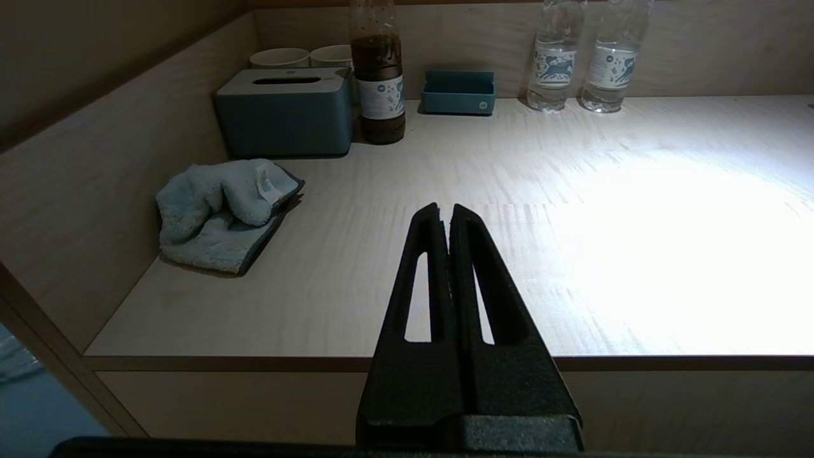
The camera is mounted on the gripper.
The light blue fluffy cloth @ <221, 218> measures 12 cm across.
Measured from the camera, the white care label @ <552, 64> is 62 cm away.
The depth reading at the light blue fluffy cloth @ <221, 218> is 42 cm.
